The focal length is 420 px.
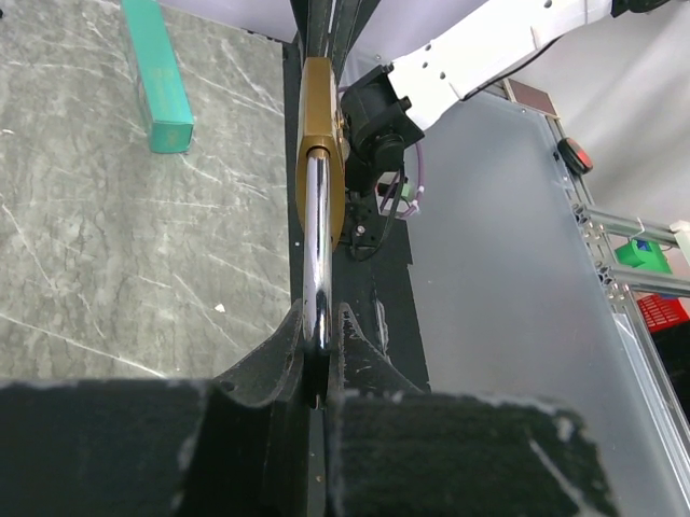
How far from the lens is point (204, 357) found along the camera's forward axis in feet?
1.261

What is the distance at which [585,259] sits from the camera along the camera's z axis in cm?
70.9

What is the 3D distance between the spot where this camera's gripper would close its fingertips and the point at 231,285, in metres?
0.296

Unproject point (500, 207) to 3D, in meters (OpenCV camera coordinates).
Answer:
(0.250, -0.086, 0.669)

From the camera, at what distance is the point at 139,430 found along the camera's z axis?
0.032m

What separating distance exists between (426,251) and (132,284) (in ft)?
1.146

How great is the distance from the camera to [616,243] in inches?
31.11

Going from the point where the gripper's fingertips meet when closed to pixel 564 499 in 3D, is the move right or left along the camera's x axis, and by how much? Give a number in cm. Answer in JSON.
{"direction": "right", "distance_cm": 2.1}

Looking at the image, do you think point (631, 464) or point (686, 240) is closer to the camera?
point (631, 464)

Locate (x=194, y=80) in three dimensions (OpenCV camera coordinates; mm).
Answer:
(-187, -227, 525)

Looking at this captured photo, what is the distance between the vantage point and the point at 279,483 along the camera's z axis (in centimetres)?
6.4

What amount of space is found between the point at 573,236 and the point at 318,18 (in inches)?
27.44

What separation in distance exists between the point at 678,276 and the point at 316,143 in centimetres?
94.0

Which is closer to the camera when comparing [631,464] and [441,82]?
[441,82]

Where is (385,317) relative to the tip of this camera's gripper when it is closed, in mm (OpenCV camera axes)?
(53, 46, 332)

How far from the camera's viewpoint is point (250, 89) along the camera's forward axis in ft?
1.831

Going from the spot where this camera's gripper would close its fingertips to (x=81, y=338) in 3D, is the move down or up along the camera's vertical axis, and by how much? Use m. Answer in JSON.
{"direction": "down", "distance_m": 0.047}

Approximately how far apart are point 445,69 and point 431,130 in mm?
286

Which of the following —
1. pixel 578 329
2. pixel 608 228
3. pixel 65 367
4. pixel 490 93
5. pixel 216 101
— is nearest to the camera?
pixel 65 367

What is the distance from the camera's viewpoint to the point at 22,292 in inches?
13.60

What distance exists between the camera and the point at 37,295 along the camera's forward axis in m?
0.349

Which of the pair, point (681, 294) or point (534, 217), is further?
point (681, 294)

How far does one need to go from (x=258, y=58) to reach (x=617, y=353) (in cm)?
68.7

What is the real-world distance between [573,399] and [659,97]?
89.2cm

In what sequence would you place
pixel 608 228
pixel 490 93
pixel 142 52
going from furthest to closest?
pixel 490 93 → pixel 608 228 → pixel 142 52

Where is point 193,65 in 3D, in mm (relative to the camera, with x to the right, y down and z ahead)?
(-192, -251, 536)

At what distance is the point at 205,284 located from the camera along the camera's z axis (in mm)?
415
